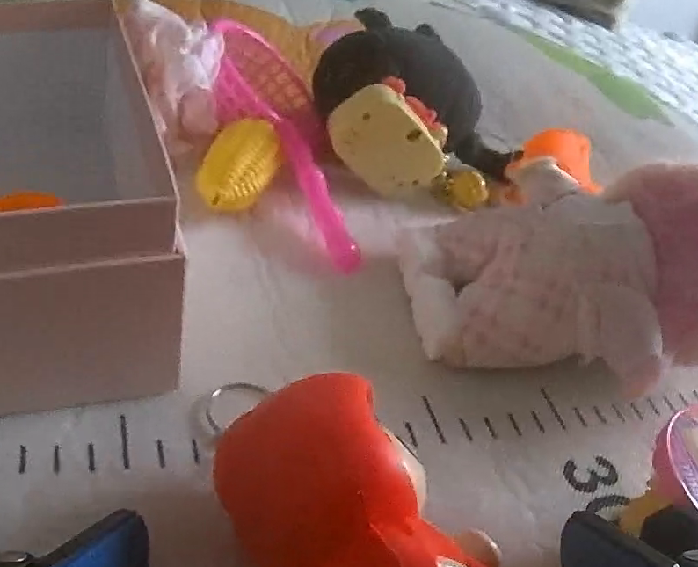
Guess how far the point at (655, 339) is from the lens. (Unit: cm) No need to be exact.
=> 21 cm
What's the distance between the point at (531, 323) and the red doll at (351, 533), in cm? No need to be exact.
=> 13 cm
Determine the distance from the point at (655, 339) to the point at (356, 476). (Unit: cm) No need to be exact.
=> 14 cm
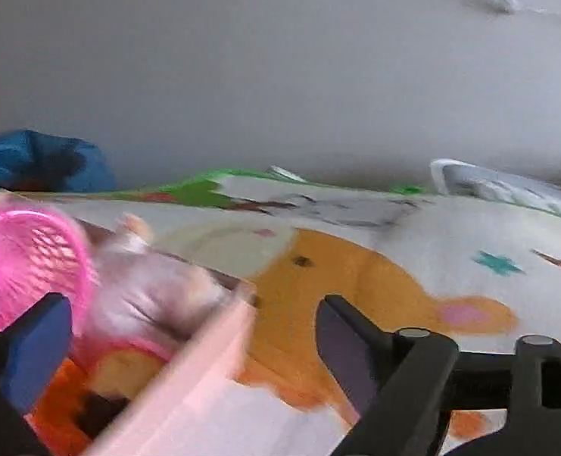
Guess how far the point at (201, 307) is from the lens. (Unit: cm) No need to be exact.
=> 29 cm
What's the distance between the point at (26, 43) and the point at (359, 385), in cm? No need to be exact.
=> 122 cm
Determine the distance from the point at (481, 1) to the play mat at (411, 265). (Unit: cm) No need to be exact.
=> 69 cm
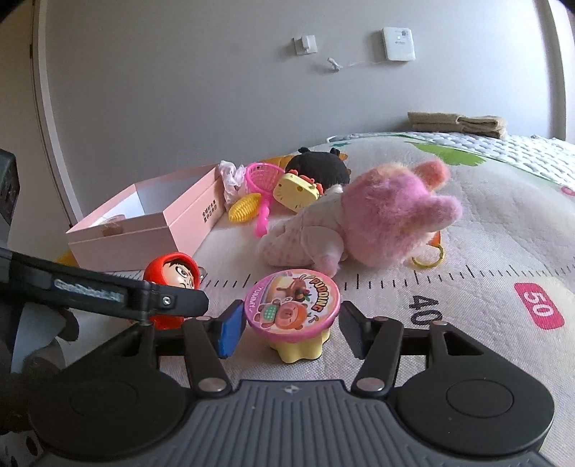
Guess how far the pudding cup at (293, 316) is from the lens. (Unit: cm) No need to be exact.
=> 10 cm
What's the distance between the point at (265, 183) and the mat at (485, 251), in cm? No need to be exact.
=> 27 cm
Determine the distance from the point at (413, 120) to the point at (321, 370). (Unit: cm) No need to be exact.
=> 103 cm
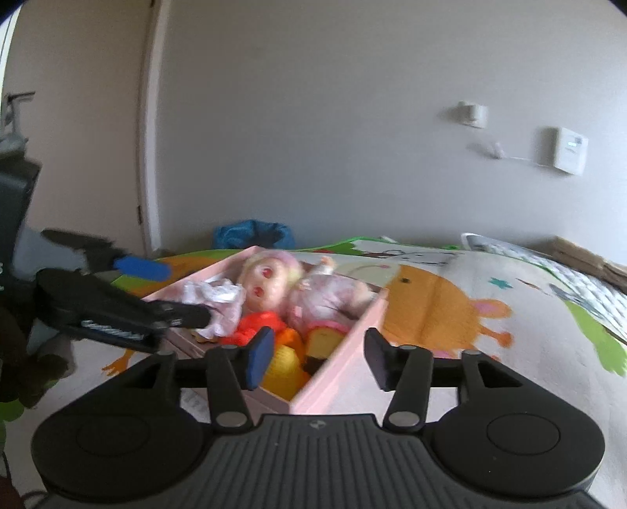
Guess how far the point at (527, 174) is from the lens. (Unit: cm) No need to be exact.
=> 81 cm
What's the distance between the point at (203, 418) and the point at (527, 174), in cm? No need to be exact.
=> 112 cm
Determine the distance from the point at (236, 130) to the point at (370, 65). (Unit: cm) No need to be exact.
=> 62 cm
